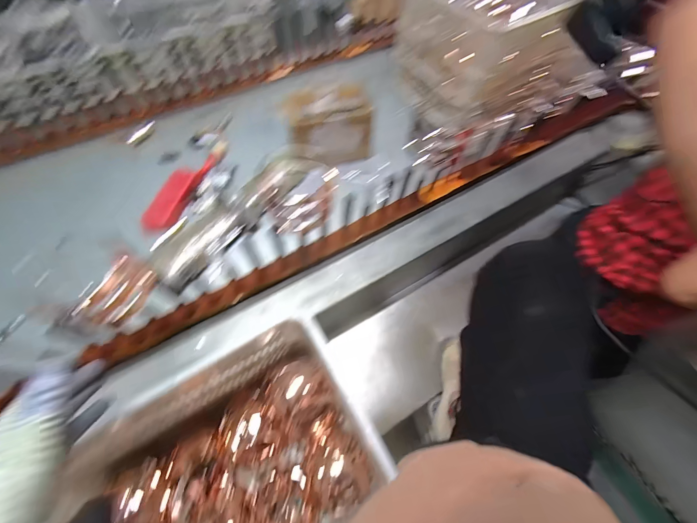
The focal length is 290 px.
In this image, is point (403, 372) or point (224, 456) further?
point (403, 372)

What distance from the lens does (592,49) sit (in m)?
0.275

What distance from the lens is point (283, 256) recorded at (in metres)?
0.605

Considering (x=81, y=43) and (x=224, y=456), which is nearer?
(x=224, y=456)

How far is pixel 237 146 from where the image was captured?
2.603 ft

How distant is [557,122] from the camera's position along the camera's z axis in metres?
0.893

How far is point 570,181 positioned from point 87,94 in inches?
53.78

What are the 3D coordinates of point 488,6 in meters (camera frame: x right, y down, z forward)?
(0.432, -0.787, 0.910)

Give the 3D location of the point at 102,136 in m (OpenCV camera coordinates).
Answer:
(-0.698, -0.354, 0.837)

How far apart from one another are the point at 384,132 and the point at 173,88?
2.106 feet

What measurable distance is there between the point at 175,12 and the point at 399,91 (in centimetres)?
61.9

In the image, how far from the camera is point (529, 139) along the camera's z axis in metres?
0.779

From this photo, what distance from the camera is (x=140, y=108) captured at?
0.837 meters

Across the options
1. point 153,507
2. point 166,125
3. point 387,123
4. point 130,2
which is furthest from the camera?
point 387,123

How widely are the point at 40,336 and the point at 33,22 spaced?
0.693 m

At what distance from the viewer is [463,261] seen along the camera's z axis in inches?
34.37

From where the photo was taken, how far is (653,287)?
0.536m

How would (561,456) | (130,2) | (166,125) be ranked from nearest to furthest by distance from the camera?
(561,456) → (130,2) → (166,125)

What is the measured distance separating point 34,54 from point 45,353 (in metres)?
0.692

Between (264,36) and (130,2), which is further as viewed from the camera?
(264,36)

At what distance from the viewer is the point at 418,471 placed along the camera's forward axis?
36.8 centimetres

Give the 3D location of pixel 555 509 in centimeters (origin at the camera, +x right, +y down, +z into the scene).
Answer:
(16.5, 19.7, 23.4)

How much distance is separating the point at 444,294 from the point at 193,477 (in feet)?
2.398
